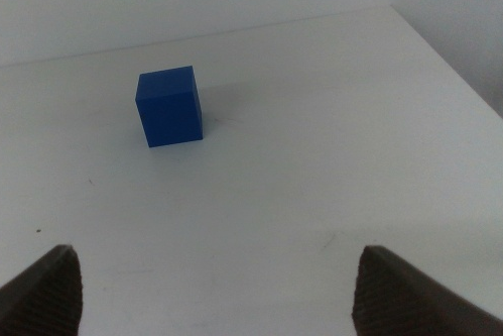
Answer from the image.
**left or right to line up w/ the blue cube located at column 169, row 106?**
I'd say left.

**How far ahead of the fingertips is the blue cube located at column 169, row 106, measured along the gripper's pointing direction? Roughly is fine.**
I'd say 287 millimetres.

